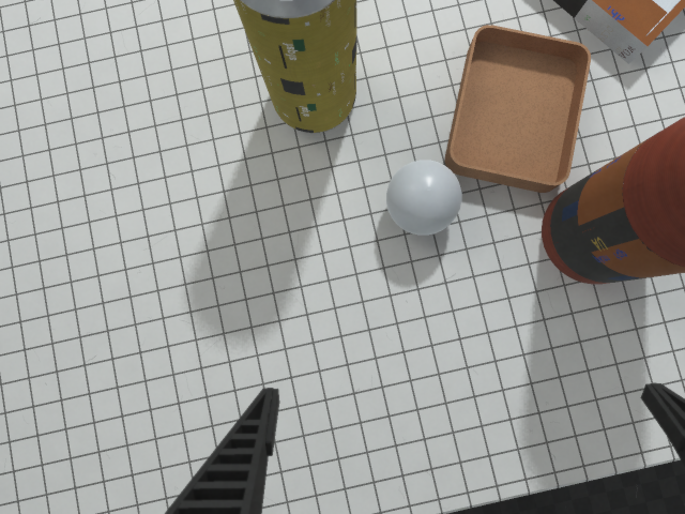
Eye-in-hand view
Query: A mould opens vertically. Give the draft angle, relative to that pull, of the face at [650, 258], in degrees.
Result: 0
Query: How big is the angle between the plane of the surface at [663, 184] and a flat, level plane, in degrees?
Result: 61
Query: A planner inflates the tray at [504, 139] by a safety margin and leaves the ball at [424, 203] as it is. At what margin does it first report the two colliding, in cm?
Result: 0.8
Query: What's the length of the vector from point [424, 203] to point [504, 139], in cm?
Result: 8.4
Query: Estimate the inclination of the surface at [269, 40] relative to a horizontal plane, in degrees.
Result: 90
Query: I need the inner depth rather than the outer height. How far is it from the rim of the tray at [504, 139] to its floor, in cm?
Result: 1.6
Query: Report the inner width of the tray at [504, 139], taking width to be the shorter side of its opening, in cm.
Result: 6.7
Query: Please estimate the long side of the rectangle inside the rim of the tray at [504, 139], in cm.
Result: 8.6
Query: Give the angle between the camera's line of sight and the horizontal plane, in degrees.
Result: 83
